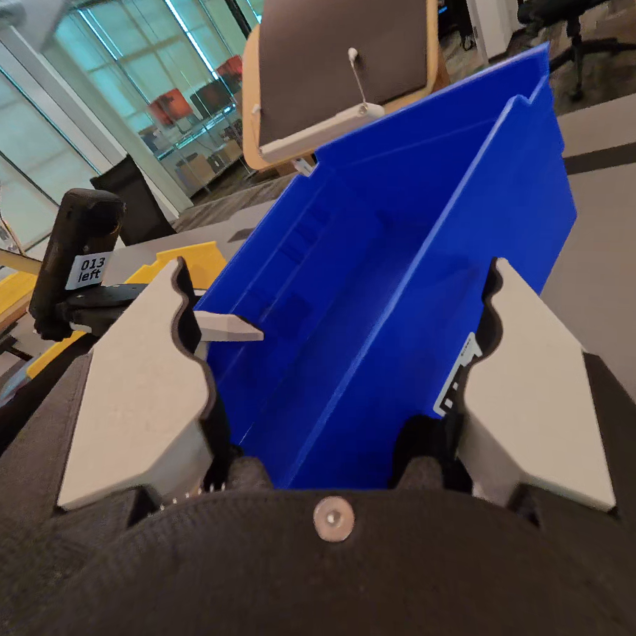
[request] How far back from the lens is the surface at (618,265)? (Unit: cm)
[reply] Approximately 26.8 centimetres.
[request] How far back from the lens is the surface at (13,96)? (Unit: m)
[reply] Approximately 4.168 metres.
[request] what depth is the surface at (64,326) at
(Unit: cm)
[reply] Approximately 28.8 centimetres.
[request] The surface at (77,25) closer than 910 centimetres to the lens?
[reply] Yes.
